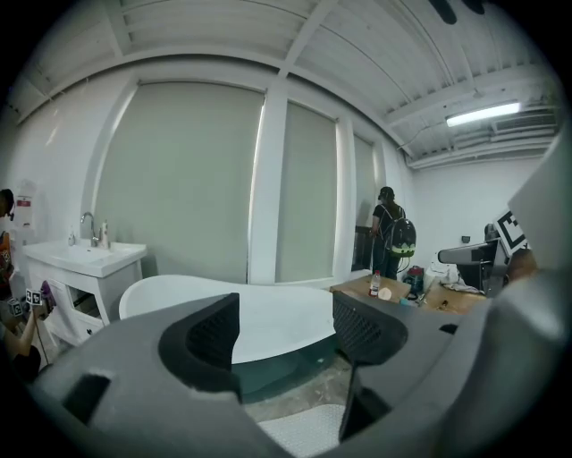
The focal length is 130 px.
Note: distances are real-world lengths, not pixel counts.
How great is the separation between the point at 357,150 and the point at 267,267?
6.849 ft

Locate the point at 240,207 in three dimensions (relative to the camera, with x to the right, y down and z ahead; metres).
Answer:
(-0.386, -0.186, 1.116)

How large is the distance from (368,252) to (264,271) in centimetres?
182.6

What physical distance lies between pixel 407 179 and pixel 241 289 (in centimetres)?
352.5

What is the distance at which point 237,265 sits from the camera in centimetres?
111.3

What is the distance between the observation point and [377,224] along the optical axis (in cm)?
143.6

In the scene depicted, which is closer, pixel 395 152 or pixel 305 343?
pixel 305 343

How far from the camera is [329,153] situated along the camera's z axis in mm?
1517

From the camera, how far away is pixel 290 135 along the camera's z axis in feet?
4.259

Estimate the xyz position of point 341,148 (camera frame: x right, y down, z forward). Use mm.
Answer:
(716, -1024, 1511)

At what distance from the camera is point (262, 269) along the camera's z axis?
1.074 meters

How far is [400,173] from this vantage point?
2050 millimetres

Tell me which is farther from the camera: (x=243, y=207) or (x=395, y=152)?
(x=395, y=152)

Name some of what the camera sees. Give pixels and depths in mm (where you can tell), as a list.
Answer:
- mat [307, 428]
- tub [267, 321]: 912 mm

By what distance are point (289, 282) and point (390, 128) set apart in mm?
2764

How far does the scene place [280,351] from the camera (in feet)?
1.303

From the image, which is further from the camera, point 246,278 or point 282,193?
point 282,193

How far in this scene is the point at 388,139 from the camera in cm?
189.2
